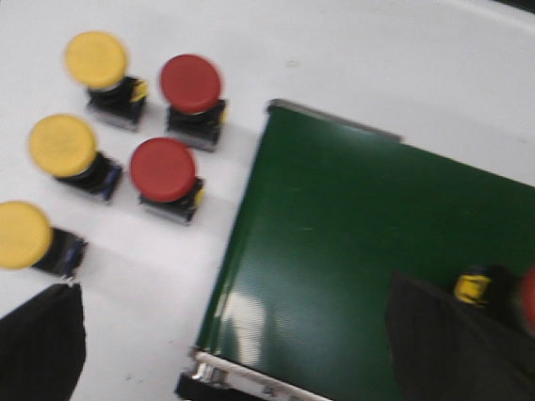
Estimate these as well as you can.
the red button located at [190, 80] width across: 4 cm
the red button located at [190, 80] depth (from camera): 27 cm
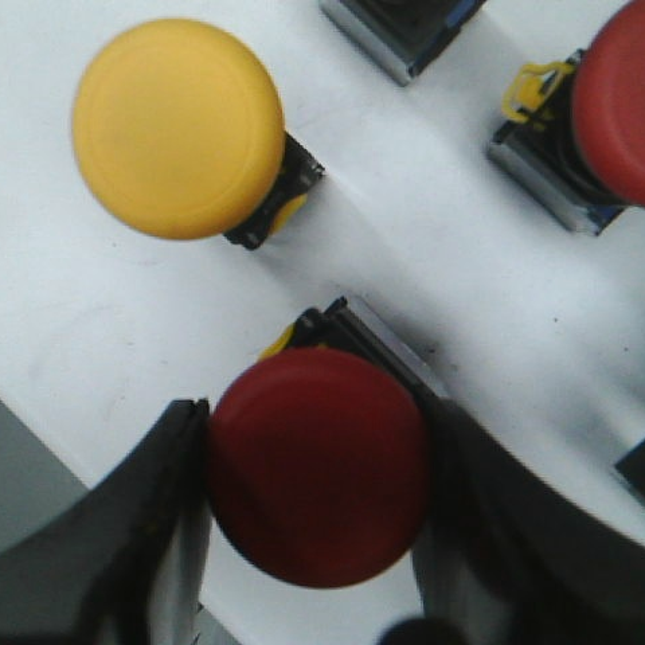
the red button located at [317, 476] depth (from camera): 11 cm
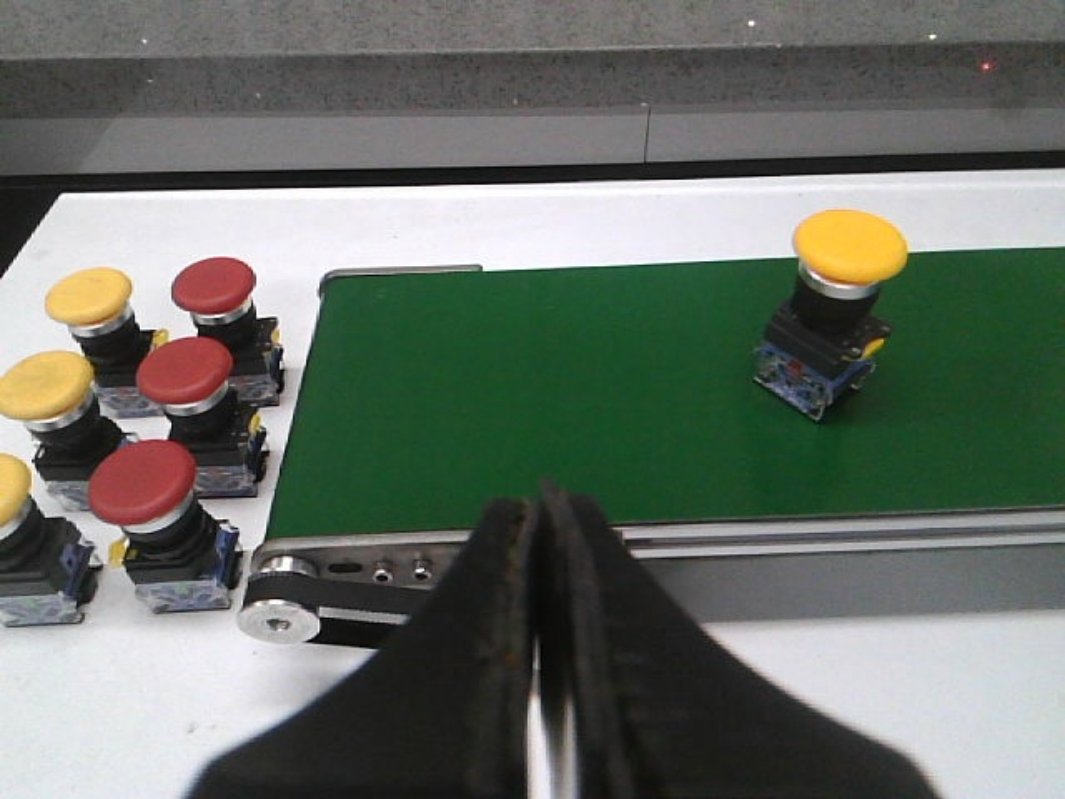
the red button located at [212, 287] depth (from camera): 38 cm
